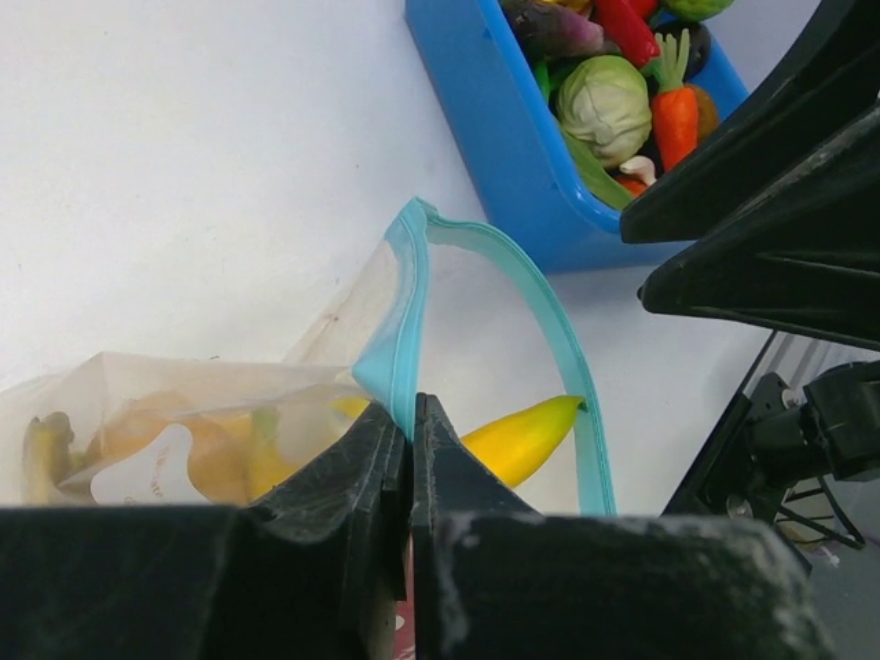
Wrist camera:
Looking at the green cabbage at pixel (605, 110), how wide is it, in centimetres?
8.9 cm.
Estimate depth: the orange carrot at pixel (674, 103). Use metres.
0.545 m.
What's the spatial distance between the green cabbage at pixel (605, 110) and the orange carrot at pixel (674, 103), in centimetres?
8.0 cm.
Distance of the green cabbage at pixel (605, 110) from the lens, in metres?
0.515 m.
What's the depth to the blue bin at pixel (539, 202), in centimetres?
45.1 cm.
